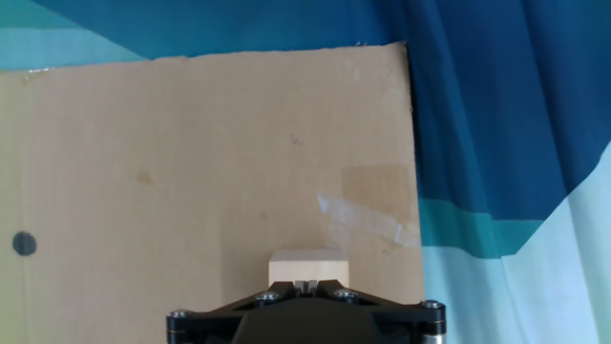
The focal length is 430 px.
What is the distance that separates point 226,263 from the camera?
38.1cm

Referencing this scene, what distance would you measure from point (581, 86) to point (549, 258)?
15.5 centimetres

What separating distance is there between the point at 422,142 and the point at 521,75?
0.351 feet

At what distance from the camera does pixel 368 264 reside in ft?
1.242

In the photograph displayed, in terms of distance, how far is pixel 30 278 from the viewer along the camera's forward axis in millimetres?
385

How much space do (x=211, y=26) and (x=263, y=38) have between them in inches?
1.92

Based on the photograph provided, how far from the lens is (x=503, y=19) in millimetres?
389

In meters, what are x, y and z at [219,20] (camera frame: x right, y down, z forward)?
(-0.082, -0.144, 0.395)

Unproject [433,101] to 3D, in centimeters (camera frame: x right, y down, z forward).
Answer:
(10.6, -6.5, 36.7)

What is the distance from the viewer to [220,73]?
38.9cm

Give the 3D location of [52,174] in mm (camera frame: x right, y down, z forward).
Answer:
(-229, -3, 387)

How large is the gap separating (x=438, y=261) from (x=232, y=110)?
22.8 centimetres

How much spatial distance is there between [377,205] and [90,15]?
1.032 ft

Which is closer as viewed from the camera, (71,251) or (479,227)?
(479,227)

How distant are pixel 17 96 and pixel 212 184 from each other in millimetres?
196

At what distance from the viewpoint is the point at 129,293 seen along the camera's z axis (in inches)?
15.08

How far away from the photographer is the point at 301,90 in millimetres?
386

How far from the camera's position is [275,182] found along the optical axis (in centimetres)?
38.2

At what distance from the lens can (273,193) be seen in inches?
15.04

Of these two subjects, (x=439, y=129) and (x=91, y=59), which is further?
(x=91, y=59)
